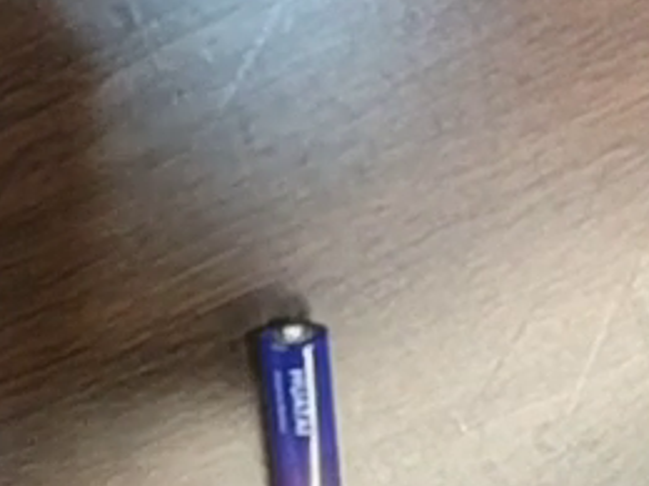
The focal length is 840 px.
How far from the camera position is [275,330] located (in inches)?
4.78

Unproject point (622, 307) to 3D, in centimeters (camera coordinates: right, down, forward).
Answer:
(5.2, 1.2, 14.0)

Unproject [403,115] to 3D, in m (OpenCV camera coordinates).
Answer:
(0.012, -0.019, 0.123)

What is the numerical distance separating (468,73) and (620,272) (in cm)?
4.5

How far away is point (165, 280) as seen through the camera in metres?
0.12

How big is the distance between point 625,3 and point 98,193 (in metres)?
0.09

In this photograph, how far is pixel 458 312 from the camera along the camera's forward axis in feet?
0.43

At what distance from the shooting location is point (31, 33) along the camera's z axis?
0.11 meters

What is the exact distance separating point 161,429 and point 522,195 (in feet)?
0.22

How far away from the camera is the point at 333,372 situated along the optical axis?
129 mm

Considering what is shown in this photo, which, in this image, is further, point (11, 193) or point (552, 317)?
point (552, 317)

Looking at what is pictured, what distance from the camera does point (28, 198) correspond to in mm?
113

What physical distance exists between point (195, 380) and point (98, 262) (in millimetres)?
23

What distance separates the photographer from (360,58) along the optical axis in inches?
4.69

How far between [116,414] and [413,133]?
61 millimetres

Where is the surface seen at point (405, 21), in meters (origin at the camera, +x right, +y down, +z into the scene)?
(0.012, -0.032, 0.119)

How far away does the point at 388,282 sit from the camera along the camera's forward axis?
0.420ft

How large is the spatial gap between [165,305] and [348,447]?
38mm

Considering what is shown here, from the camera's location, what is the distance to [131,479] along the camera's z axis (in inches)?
4.96
